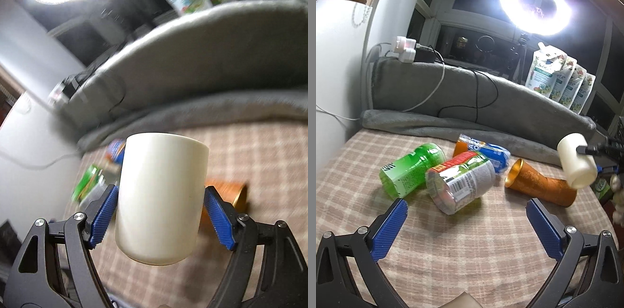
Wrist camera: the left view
Query: Is the spot at pixel (126,207) at less than 20 cm from the camera?
A: Yes
B: No
Result: A: Yes
Query: Give the depth of the spot at pixel (156,173) relative to the camera.
A: 2.5 cm
B: 9.0 cm
C: 4.8 cm
Result: B: 9.0 cm
Query: I want to know how far the spot at pixel (148,179) is from the camera.
A: 2.6 cm
B: 9.0 cm
C: 4.8 cm
D: 17.0 cm
Result: B: 9.0 cm
Query: Which would the camera see as farther away: the spot at pixel (116,111) or the white cup @ (161,201)?
A: the spot at pixel (116,111)
B: the white cup @ (161,201)
Result: A: the spot at pixel (116,111)
Query: Report the depth value at the spot at pixel (130,59).
A: 23.7 cm
B: 105.7 cm
C: 223.4 cm
D: 50.0 cm
Result: A: 23.7 cm
